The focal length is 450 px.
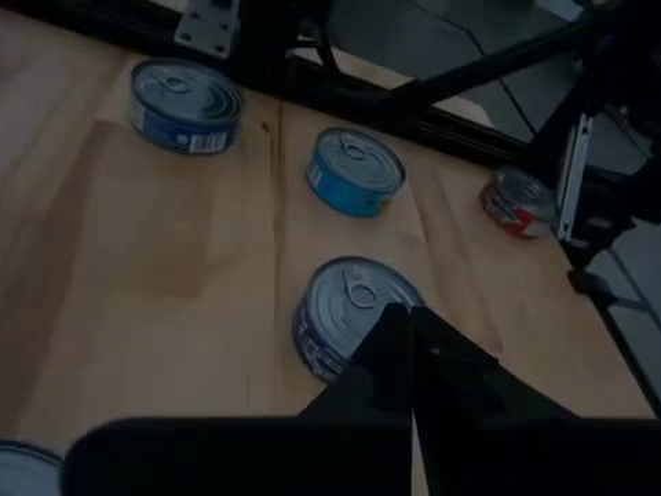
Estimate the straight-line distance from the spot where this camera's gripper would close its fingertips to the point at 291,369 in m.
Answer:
0.173

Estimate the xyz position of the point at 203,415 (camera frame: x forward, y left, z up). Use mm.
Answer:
(235, 65, -86)

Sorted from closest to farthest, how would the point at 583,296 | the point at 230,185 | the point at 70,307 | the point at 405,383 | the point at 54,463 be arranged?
the point at 405,383 < the point at 54,463 < the point at 70,307 < the point at 230,185 < the point at 583,296

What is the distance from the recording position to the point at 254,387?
0.826 ft

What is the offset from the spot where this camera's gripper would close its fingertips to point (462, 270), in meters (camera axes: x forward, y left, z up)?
(0.284, -0.097, -0.001)

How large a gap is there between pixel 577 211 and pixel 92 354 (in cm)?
61.1

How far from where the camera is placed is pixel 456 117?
0.568 m

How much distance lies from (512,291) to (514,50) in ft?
0.852

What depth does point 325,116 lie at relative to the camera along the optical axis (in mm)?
486

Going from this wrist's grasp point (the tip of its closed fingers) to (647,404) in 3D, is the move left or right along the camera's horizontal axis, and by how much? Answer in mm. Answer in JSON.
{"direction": "right", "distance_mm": 257}

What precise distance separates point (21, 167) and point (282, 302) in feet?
0.604

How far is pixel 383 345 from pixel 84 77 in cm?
39.7

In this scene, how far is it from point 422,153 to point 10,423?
0.435m

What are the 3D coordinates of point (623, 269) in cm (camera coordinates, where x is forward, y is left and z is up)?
(235.0, -165.0, -12.0)

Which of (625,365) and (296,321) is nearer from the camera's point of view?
(296,321)

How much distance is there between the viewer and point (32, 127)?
32.6cm

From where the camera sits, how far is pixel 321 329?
255mm

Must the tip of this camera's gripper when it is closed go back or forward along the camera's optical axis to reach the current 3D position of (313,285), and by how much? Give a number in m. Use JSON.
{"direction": "forward", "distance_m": 0.165}

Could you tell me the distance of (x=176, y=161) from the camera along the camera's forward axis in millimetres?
354

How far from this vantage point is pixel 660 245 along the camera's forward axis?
2.749 meters

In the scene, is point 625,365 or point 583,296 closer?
point 625,365

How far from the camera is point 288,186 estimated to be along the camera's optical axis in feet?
1.255

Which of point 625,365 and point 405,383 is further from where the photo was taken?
point 625,365

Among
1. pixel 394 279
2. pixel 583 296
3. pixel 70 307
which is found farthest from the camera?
pixel 583 296

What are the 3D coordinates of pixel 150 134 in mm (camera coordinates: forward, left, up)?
(353, 135, 86)

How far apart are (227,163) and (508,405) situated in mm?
346

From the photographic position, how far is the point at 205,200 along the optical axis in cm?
33.6
